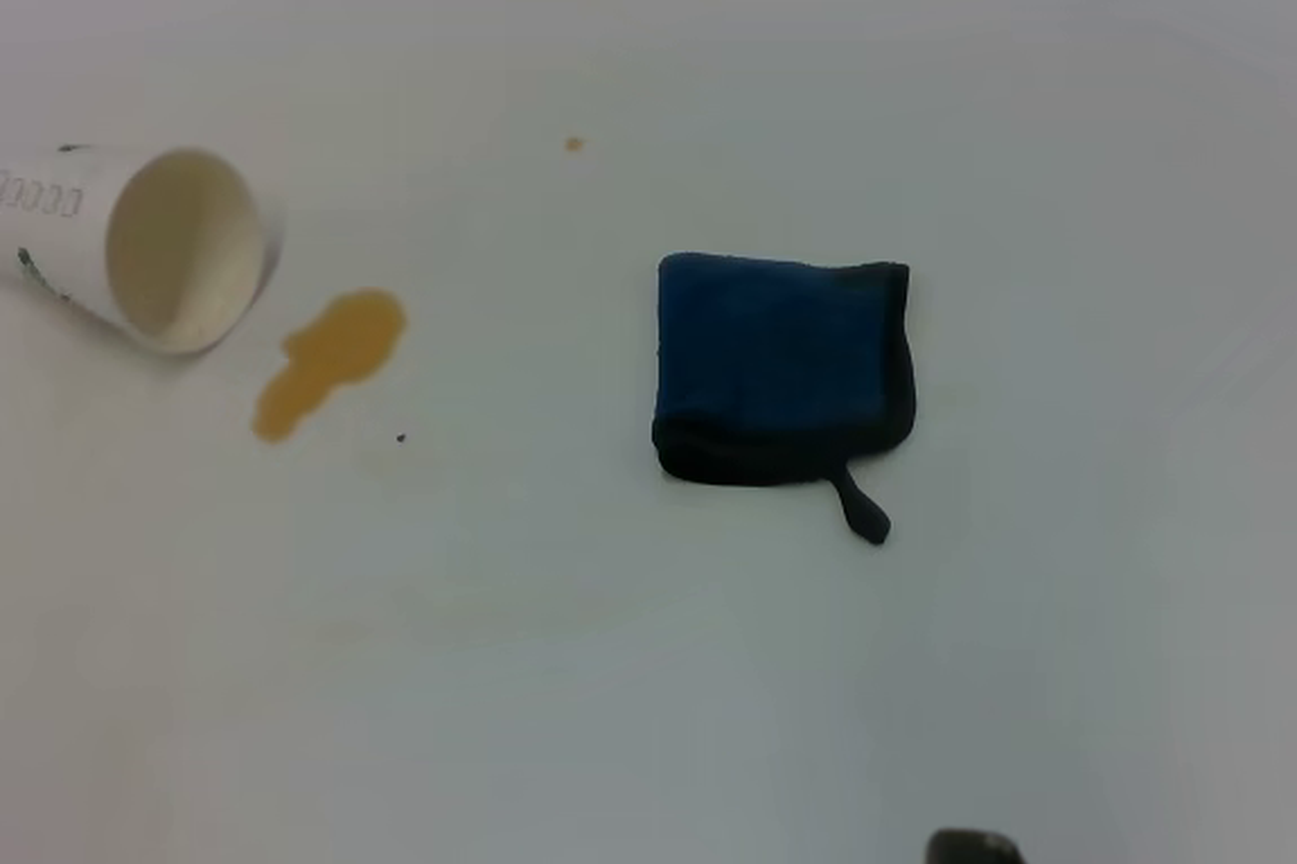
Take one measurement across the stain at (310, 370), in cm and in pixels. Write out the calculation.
Physical span ≈ 8.3 cm
Endpoints: (255, 414), (398, 303)
Span in pixels = √((398 - 255)² + (414 - 303)²) = 181 px
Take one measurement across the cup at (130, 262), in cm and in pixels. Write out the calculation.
Physical span ≈ 7.5 cm
Endpoints: (128, 333), (135, 153)
Span in pixels = √((135 - 128)² + (333 - 153)²) = 180 px
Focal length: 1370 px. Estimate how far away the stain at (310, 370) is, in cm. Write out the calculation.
Distance from the camera = focal length · physical span / span in pixels = 1370 · 8.3 / 181 = 62.8 cm
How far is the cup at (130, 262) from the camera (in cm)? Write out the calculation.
Distance from the camera = focal length · physical span / span in pixels = 1370 · 7.5 / 180 = 57.1 cm
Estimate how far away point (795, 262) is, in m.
0.637
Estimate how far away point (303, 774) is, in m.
0.513
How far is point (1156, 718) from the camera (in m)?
0.509
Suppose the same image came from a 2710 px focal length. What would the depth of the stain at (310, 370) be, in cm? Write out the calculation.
Distance from the camera = focal length · physical span / span in pixels = 2710 · 8.3 / 181 = 124.3 cm
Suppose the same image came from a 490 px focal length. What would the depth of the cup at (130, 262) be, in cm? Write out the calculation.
Distance from the camera = focal length · physical span / span in pixels = 490 · 7.5 / 180 = 20.4 cm
